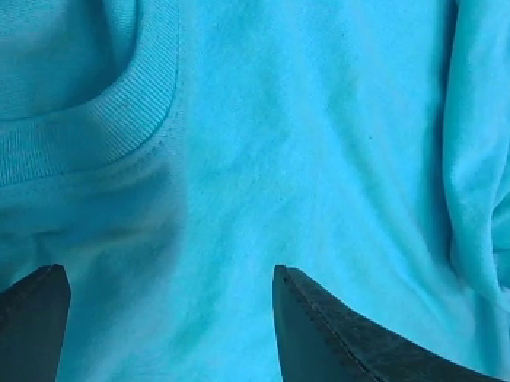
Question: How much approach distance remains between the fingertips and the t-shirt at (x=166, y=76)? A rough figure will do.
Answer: Around 3 cm forward.

